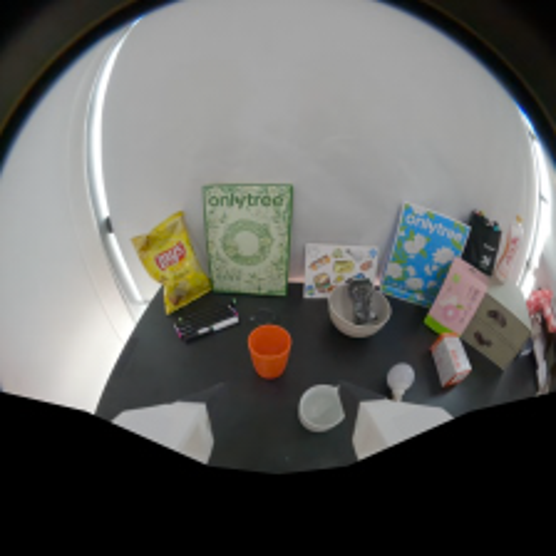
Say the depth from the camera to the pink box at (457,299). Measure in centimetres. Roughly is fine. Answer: 41cm
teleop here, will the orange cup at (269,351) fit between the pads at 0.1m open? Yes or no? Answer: Yes
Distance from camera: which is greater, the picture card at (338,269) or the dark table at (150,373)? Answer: The picture card
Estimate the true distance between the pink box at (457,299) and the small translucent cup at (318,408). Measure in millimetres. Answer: 434mm
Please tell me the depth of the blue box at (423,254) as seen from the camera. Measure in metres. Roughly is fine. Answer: 0.48m
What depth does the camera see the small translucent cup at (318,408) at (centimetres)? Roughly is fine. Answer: 32cm
